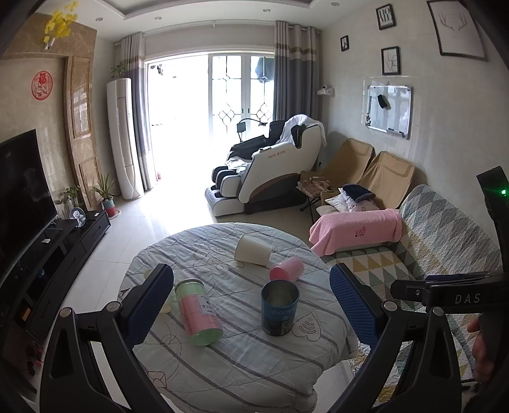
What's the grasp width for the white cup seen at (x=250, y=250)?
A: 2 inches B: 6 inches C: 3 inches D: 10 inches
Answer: C
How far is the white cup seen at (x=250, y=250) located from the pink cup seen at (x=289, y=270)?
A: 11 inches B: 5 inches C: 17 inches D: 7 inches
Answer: B
